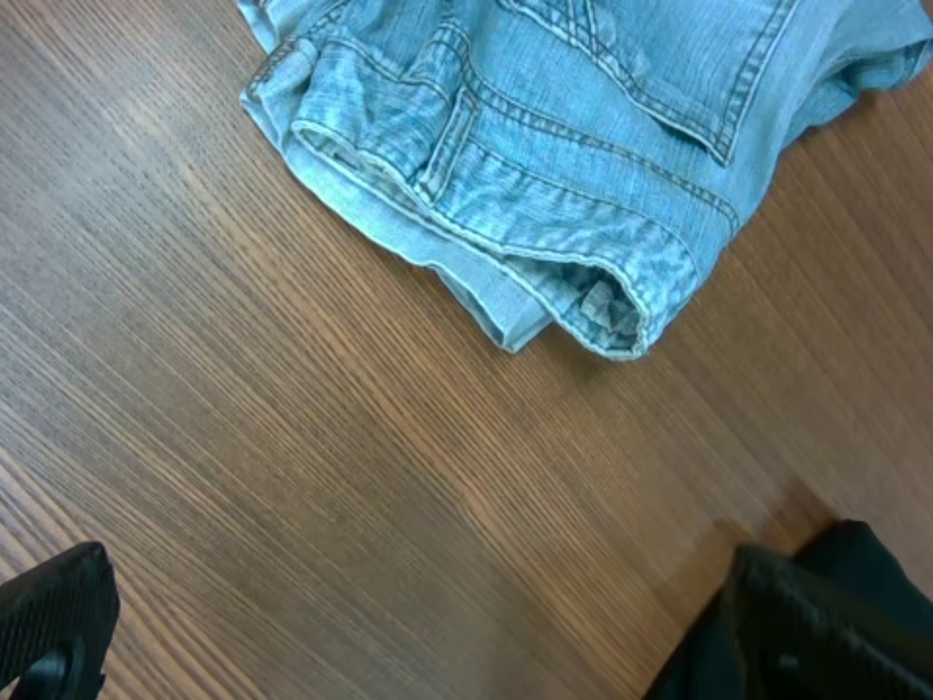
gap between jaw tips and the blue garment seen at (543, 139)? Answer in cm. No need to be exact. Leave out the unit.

22

